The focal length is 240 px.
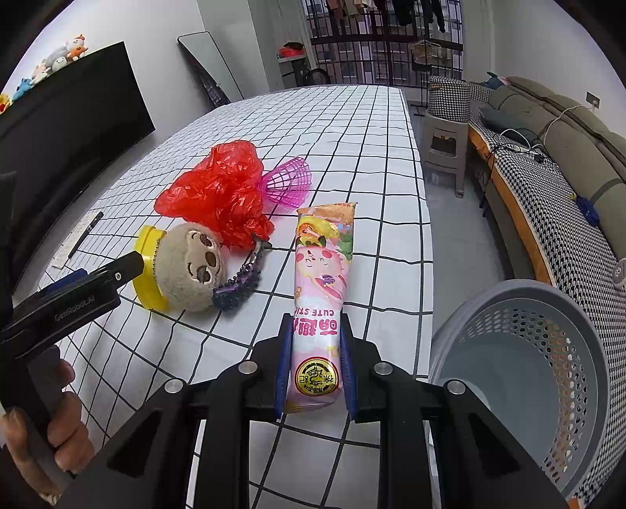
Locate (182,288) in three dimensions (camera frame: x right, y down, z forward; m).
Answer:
(-0.094, 0.015, 0.151)

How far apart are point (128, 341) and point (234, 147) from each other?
0.217 metres

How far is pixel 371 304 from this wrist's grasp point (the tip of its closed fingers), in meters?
0.057

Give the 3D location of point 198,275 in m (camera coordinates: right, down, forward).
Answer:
(-0.086, 0.006, 0.163)

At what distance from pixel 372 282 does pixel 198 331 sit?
145mm

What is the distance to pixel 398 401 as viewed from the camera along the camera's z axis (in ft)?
0.197

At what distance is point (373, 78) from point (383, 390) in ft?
13.157

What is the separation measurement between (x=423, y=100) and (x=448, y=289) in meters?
3.214

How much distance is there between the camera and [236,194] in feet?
0.638

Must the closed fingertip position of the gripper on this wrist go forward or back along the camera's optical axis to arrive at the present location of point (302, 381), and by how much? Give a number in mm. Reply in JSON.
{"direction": "back", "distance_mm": 34}

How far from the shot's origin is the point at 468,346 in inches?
9.87

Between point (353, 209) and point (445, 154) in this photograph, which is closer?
point (353, 209)

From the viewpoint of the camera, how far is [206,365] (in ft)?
0.513

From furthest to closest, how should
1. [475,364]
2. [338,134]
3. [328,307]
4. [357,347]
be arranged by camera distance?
[338,134], [475,364], [328,307], [357,347]

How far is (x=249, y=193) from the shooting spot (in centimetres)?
20.3

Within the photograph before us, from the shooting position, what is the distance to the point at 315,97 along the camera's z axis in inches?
24.73

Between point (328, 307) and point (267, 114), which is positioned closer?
point (328, 307)

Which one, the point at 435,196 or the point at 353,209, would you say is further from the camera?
the point at 435,196

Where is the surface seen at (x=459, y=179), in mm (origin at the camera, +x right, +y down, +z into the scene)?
(944, -570, 1290)

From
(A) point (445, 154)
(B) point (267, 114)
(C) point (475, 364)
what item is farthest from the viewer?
(A) point (445, 154)

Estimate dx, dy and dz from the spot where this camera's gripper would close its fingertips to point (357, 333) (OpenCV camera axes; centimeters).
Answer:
(2.8, 0.8, 2.7)

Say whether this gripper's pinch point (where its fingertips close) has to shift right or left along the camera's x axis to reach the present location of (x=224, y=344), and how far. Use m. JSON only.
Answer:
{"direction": "left", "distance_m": 0.069}

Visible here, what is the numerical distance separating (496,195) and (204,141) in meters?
1.286

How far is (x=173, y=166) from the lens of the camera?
1.439ft

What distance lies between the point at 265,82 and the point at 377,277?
94.99 inches

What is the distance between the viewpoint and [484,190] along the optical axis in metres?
1.098

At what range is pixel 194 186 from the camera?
184 millimetres
